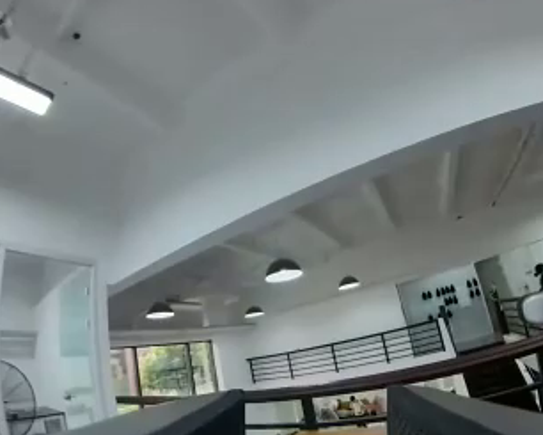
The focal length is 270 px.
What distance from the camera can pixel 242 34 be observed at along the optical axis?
2.17 metres

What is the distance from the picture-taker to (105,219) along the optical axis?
275.6cm

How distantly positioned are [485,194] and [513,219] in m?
1.46

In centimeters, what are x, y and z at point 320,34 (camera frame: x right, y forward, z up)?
(35.5, 206.7, 156.0)

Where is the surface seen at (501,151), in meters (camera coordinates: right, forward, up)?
(3.710, 3.447, 1.247)

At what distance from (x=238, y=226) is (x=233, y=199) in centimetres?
19.1

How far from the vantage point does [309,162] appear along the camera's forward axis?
1.66 m

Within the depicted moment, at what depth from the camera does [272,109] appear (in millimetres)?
2032

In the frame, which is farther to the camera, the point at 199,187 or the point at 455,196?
the point at 455,196

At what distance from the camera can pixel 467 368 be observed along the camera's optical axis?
2.880 ft

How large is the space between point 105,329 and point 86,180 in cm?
154.8

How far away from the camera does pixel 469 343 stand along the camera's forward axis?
477.0 cm

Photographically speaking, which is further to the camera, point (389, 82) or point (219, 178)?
point (219, 178)

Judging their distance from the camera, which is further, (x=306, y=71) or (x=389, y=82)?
(x=306, y=71)

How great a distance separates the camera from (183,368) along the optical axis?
19.086ft

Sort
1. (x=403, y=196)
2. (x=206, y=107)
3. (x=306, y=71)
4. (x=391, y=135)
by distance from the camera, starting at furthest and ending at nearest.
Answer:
(x=403, y=196)
(x=206, y=107)
(x=306, y=71)
(x=391, y=135)

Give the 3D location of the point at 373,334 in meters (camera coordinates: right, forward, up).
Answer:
(2.420, 5.698, -2.820)

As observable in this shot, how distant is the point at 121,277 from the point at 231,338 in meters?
5.30

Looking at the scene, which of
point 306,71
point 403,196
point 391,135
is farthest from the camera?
point 403,196

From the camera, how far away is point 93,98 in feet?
7.42

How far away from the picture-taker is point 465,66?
129.4cm

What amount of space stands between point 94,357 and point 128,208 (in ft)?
4.90

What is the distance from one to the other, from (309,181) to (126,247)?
1966mm
